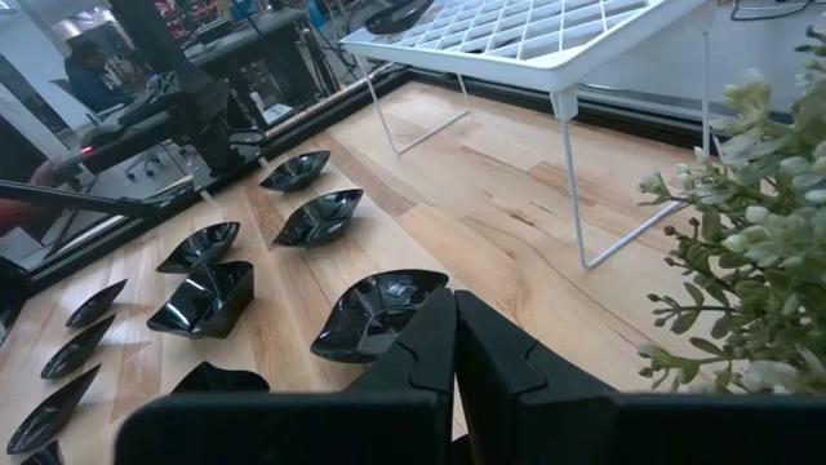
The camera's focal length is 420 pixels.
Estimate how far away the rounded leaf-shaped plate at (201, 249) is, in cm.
50.9
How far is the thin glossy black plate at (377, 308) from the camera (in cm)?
30.4
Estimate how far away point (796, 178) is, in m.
0.09
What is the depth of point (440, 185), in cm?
45.3
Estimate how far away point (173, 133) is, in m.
0.65
